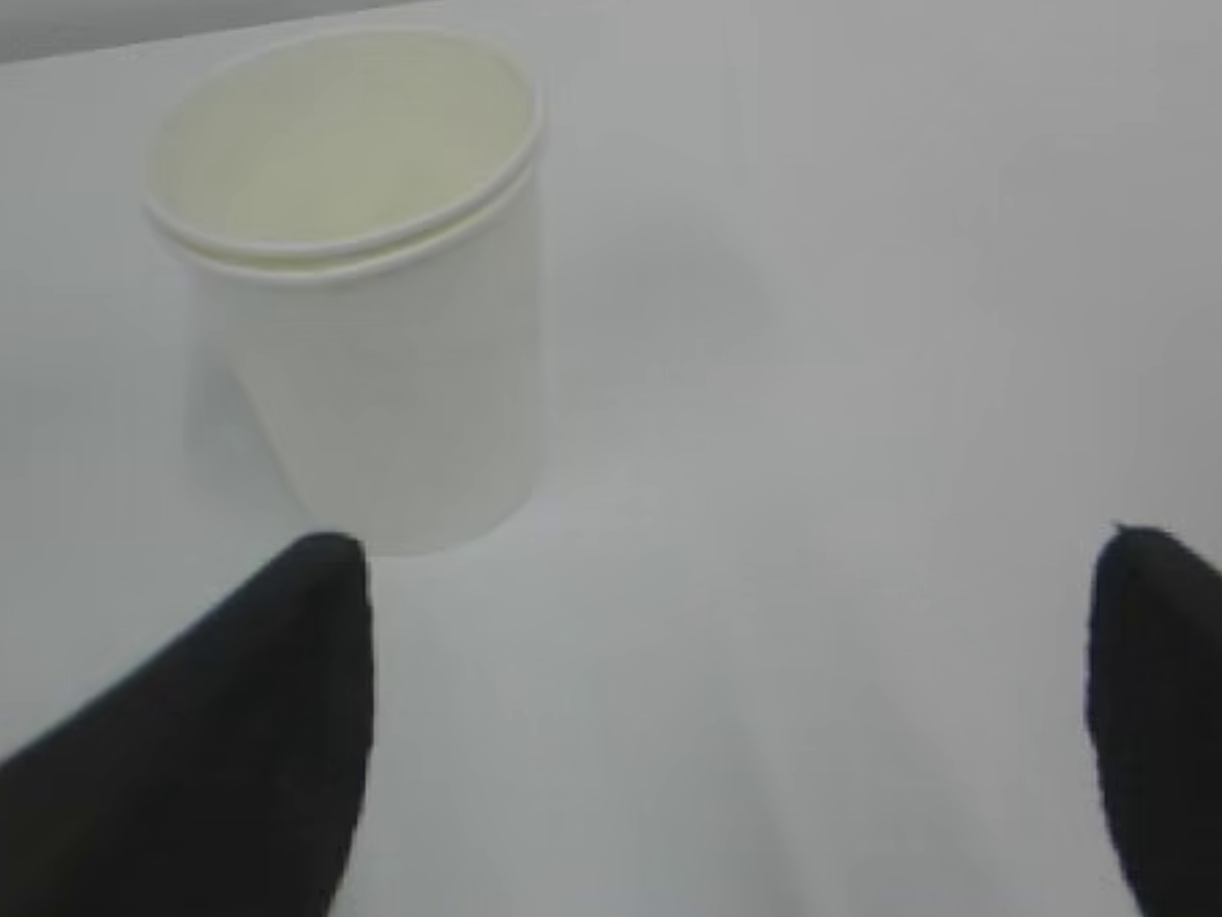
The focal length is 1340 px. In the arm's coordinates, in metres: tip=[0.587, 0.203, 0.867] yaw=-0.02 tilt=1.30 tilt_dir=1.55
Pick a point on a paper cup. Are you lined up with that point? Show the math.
Paper cup: at (339, 184)
Spot straight below the gripper: below the picture
Error right in the picture ≈ -0.078 m
Error up in the picture ≈ 0.154 m
Picture right, in the arm's axes = (cos(yaw), sin(yaw)) = (cos(-0.02), sin(-0.02)) = (1.000, -0.020)
Picture up, in the arm's axes = (-sin(yaw), cos(yaw)) = (0.020, 1.000)
Move = error right × picture right + error up × picture up = -0.078 × (1.000, -0.020) + 0.154 × (0.020, 1.000) = (-0.075, 0.156) m
New position = tip + move = (0.587, 0.203) + (-0.075, 0.156) = (0.512, 0.359) m
Length of the move = √((-0.075)² + 0.156²) = 0.173 m
Lined up (within 0.02 m)? 0.173 ≥ 0.02, so no
